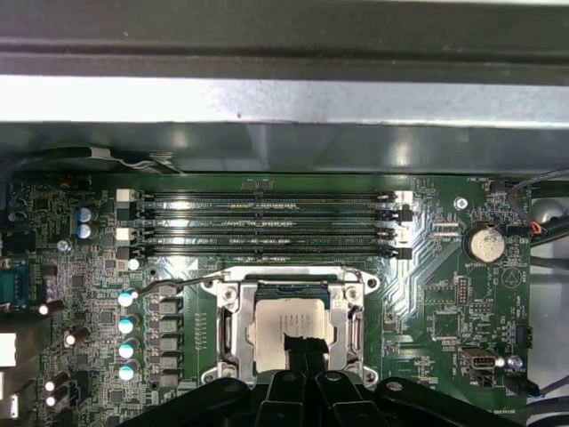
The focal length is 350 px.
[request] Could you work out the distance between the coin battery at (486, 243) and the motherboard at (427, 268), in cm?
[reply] Looks like 3.7 centimetres.
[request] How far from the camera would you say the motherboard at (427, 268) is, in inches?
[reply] It's 8.2 inches away.
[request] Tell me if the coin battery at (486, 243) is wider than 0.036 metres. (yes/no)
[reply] No
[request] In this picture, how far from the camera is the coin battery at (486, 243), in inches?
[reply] Looks like 8.0 inches.
